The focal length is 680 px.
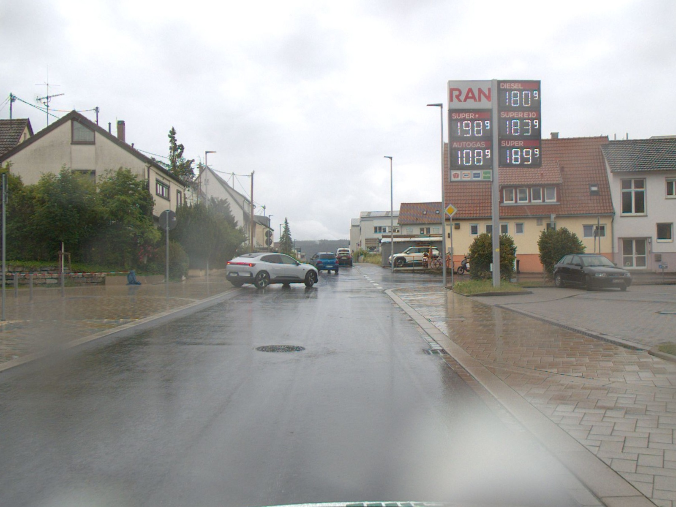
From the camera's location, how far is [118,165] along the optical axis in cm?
4286

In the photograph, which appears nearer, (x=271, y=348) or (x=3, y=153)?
(x=271, y=348)

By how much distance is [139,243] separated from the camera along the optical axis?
3969 cm

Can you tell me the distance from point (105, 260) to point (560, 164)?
32.5 metres

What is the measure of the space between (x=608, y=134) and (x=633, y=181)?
219 inches

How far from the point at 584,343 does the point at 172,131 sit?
53.9 meters

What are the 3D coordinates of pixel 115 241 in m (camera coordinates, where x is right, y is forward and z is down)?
(-12.46, 38.74, -0.66)

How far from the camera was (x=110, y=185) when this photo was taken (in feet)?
124

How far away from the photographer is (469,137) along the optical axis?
985 inches

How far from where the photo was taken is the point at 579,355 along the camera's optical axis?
31.9ft

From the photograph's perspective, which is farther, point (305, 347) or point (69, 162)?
point (69, 162)

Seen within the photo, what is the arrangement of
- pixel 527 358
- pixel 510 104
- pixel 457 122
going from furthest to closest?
1. pixel 457 122
2. pixel 510 104
3. pixel 527 358

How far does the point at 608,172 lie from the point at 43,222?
37.4 metres

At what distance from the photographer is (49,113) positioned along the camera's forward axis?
43897mm

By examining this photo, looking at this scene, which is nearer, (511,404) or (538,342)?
(511,404)

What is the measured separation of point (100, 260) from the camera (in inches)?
1515

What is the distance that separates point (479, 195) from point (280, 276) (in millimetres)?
22924

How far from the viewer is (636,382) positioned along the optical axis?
7.70 m

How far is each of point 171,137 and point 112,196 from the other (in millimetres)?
22663

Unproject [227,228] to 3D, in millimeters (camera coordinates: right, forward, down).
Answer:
(-7888, 49142, -1696)

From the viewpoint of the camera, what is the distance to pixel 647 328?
12.5 metres

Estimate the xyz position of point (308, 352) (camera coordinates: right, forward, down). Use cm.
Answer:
(-46, 1061, 147)

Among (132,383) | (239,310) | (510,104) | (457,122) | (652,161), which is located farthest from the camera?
(652,161)
